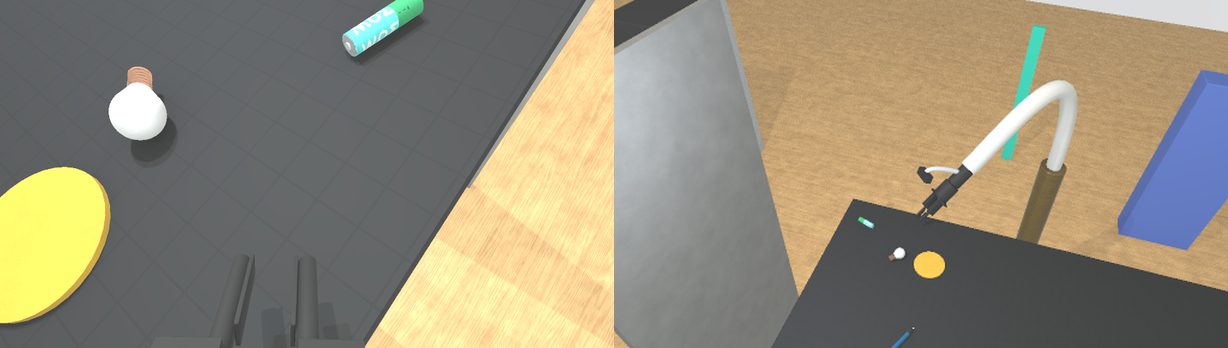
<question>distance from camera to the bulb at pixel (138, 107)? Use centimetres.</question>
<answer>~18 cm</answer>
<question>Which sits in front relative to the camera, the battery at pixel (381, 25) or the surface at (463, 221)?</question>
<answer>the battery at pixel (381, 25)</answer>
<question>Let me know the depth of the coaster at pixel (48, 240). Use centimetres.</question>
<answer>~18 cm</answer>
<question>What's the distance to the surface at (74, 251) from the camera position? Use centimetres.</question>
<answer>~17 cm</answer>
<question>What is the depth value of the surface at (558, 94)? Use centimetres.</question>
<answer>~112 cm</answer>
